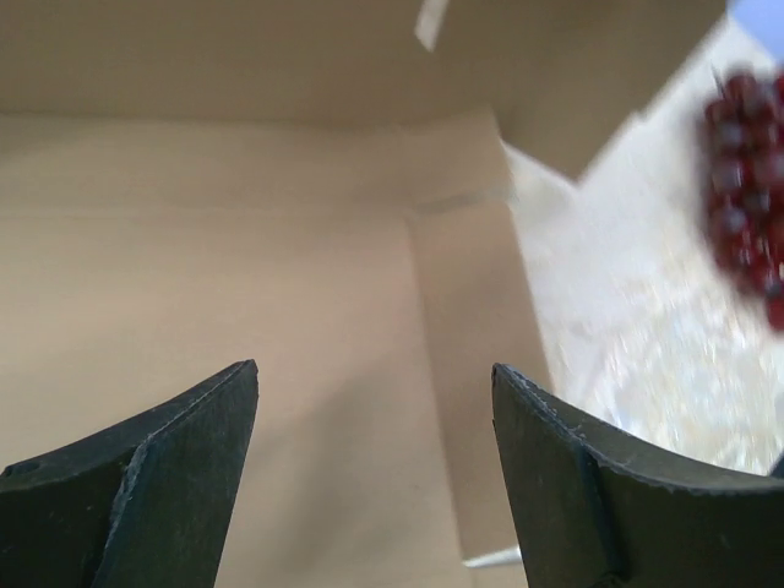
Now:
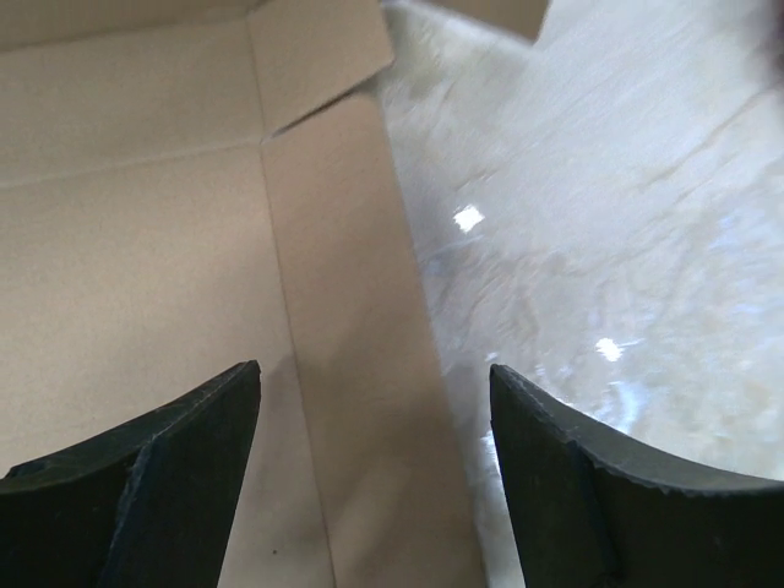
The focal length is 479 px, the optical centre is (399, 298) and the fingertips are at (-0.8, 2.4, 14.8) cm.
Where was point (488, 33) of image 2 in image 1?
[546, 173]
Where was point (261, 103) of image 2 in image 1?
[409, 188]
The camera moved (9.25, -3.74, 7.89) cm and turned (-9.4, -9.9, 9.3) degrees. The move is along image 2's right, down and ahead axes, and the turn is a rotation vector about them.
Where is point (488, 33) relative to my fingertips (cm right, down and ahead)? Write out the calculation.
In image 1: (546, 173)
Lens distortion: small
Without the rotation = (546, 173) rotated by (9.4, 9.9, -9.3) degrees = (623, 39)
Parallax in x = 623 - 488 = 135 px
Pixels from centre = 623 - 399 = 224 px
Depth = (focal length * move right - pixels from centre * move ahead) / parallax = (479 * 9.25 - 224 * 7.89) / 135 = (4430.75 - 1767.36) / 135 = 2663.39 / 135 = 19.7 cm
Right of the camera = (x - centre x) * depth / focal length = (488 - 399) * 19.7 / 479 = 3.7 cm
Down from the camera = (y - centre y) * depth / focal length = (33 - 298) * 19.7 / 479 = -10.9 cm
From the fingertips = (right, down, depth) - fingertips = (3.7, -10.9, 19.7) - (-0.8, 2.4, 14.8) = (4.5, -13.3, 4.9) cm
Between the fingers? no
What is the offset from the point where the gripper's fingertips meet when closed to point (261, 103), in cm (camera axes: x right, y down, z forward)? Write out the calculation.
In image 1: (409, 188)
Lens distortion: small
Without the rotation = (409, 188) rotated by (9.4, 9.9, -9.3) degrees = (470, 92)
Parallax in x = 470 - 261 = 209 px
Pixels from centre = 470 - 399 = 71 px
Depth = (focal length * move right - pixels from centre * move ahead) / parallax = (479 * 9.25 - 71 * 7.89) / 209 = (4430.75 - 560.19) / 209 = 3870.56 / 209 = 18.5 cm
Right of the camera = (x - centre x) * depth / focal length = (261 - 399) * 18.5 / 479 = -5.3 cm
Down from the camera = (y - centre y) * depth / focal length = (103 - 298) * 18.5 / 479 = -7.5 cm
From the fingertips = (right, down, depth) - fingertips = (-5.3, -7.5, 18.5) - (-0.8, 2.4, 14.8) = (-4.5, -9.9, 3.7) cm
Between the fingers? no
